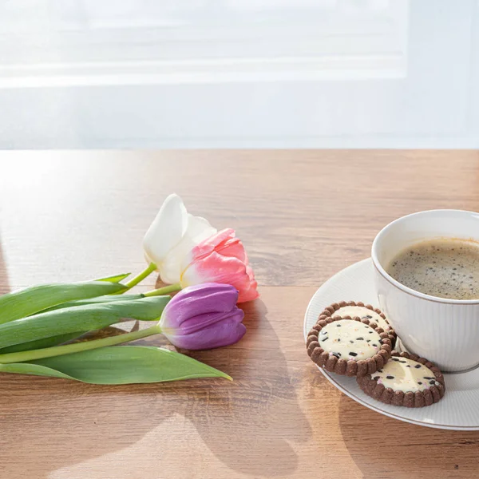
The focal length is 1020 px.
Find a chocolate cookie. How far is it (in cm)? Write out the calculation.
Pixel: (405, 382)
Edges: (358, 382), (443, 382)
Apparent size = 443 − 358 = 85 px
Physical size ≈ 5.0 cm
Depth = focal length × physical size ÷ apparent size = 1020 × 5.0 ÷ 85 = 60.0 cm
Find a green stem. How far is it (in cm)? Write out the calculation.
Pixel: (139, 278)
Edges: (114, 294), (155, 264)
Apparent size = √((155 − 114)² + (294 − 264)²) = 51 px
Physical size ≈ 3.5 cm
Depth = focal length × physical size ÷ apparent size = 1020 × 3.5 ÷ 51 = 70.0 cm
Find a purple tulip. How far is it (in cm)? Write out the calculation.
Pixel: (203, 317)
Edges: (159, 325), (242, 310)
Apparent size = √((242 − 159)² + (325 − 310)²) = 84 px
Physical size ≈ 5.4 cm
Depth = focal length × physical size ÷ apparent size = 1020 × 5.4 ÷ 84 = 65.6 cm
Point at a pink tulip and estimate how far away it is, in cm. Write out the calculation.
Pixel: (220, 264)
Edges: (190, 251), (257, 283)
Apparent size = √((257 − 190)² + (283 − 251)²) = 74 px
Physical size ≈ 5.0 cm
Depth = focal length × physical size ÷ apparent size = 1020 × 5.0 ÷ 74 = 68.9 cm
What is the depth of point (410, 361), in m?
0.614
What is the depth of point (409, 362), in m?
0.613
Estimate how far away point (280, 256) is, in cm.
76.0
